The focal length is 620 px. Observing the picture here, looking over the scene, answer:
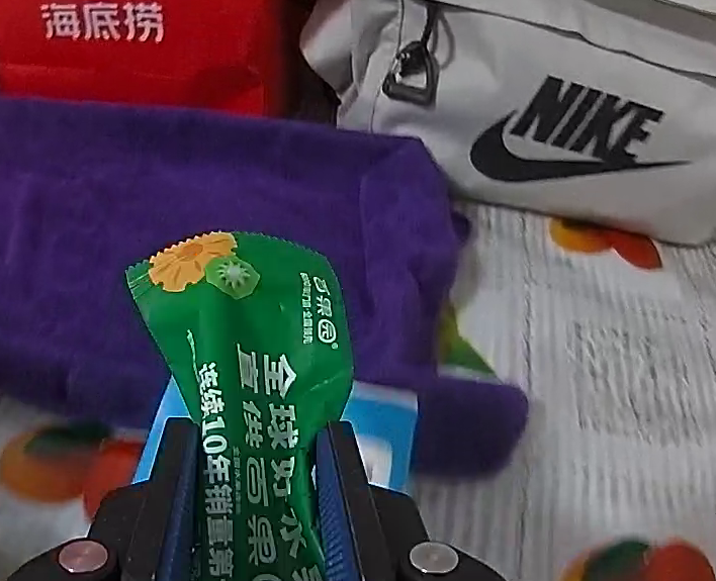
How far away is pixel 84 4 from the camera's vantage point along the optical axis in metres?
0.352

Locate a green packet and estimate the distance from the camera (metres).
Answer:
[262, 503], 0.106 metres

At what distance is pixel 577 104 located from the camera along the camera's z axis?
0.345 meters

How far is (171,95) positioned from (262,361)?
0.321 metres

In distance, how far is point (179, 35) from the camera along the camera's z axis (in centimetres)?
36.4

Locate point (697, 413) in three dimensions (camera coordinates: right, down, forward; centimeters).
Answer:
(18.8, 6.6, 30.0)

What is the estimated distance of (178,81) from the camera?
0.385 m

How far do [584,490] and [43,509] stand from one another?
0.776 feet

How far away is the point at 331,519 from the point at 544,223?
1.114 ft

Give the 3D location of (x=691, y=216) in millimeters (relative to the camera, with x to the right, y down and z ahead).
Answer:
(231, -48, 382)

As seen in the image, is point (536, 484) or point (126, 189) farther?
point (126, 189)

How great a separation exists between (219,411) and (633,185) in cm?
33.8

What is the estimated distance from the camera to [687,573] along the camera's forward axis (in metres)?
0.233

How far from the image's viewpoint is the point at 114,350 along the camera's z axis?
28.2cm

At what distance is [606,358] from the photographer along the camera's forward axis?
1.056ft

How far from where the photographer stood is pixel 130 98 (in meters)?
0.398

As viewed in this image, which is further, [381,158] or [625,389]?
[381,158]

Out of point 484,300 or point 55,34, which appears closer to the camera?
point 484,300
